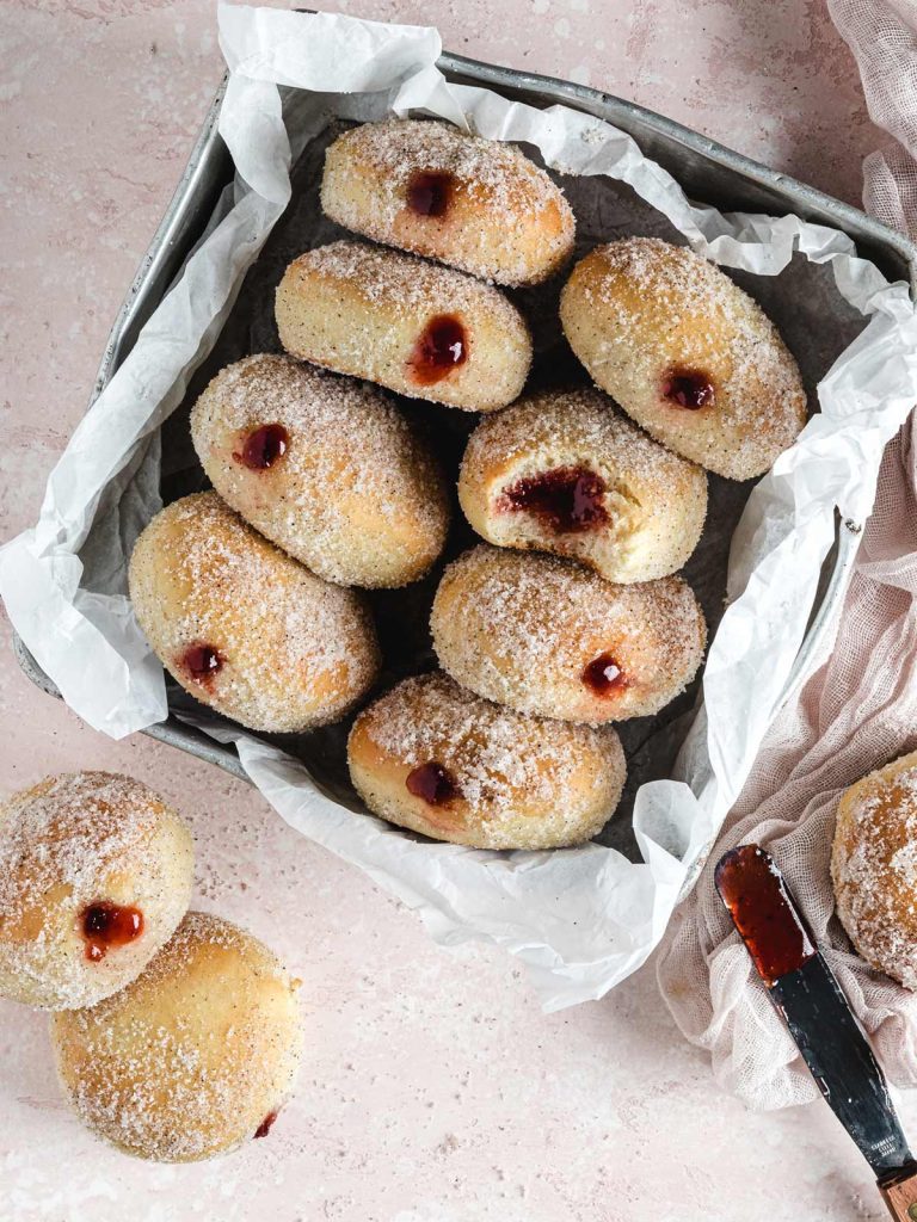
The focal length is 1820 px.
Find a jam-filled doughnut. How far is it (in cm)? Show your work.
Pixel: (481, 769)
Edges: (350, 742), (619, 796)
Span in pixels = √((619 - 350)² + (796 - 742)²) = 274 px
Real span ≈ 8.1 cm
Distance = focal length · real span / span in pixels = 1820 · 8.1 / 274 = 53.8 cm
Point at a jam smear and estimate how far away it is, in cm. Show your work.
Pixel: (763, 912)
Edges: (733, 849), (791, 970)
Span in pixels = √((791 - 733)² + (970 - 849)²) = 134 px
Real span ≈ 4.3 cm
Distance = focal length · real span / span in pixels = 1820 · 4.3 / 134 = 58.4 cm
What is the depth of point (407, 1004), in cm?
62.8
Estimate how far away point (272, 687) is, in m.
0.538
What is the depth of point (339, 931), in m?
0.627
